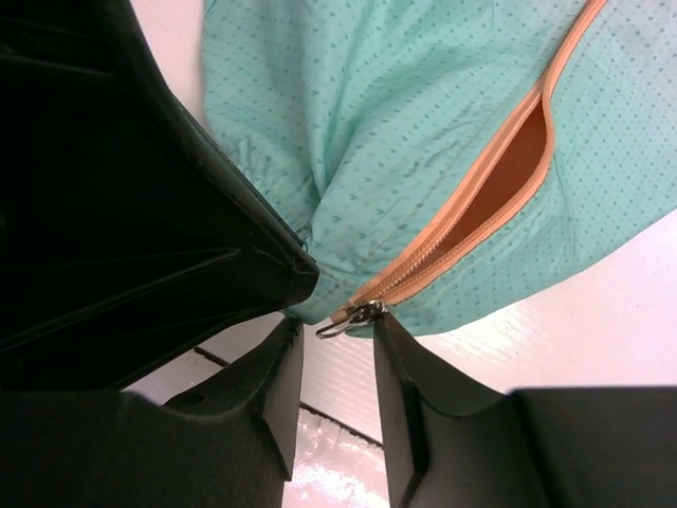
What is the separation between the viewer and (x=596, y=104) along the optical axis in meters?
0.234

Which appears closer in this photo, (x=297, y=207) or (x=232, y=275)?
(x=232, y=275)

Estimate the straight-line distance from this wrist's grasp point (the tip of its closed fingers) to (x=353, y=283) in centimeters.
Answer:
1.7

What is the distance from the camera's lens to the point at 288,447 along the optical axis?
0.393ft

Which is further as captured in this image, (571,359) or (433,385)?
(571,359)

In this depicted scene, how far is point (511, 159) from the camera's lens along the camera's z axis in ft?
0.659

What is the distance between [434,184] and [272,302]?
0.269 feet

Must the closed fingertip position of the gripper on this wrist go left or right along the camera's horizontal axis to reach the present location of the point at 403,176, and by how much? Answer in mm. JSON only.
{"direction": "right", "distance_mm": 27}

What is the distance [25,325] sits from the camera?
0.075 metres

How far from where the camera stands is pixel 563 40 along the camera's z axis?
0.224m

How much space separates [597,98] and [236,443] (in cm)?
25.8

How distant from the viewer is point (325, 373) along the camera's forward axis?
234 mm

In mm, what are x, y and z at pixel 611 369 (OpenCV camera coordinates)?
(169, 72, 261)

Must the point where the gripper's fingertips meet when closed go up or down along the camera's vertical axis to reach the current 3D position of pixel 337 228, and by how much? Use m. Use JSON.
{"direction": "up", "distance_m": 0.033}

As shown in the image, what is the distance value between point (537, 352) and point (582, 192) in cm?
9.7

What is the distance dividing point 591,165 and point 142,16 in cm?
25.8

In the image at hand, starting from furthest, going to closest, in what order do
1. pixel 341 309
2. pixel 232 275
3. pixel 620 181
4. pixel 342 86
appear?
pixel 620 181, pixel 342 86, pixel 341 309, pixel 232 275

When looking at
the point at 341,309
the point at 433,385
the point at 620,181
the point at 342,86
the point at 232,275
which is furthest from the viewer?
the point at 620,181

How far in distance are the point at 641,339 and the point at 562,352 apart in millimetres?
57

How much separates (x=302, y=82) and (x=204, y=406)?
163 mm

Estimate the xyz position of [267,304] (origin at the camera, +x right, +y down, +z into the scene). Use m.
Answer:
(-0.023, 0.015, 0.131)

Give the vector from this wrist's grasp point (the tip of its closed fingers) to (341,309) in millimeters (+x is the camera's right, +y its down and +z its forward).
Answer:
(2, -3, 12)

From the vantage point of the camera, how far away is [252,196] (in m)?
0.103

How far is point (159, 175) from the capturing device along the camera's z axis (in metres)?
0.082

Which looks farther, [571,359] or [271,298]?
[571,359]

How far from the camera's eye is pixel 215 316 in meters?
0.117

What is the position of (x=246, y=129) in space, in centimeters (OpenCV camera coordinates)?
(-4.3, -5.8, 19.6)
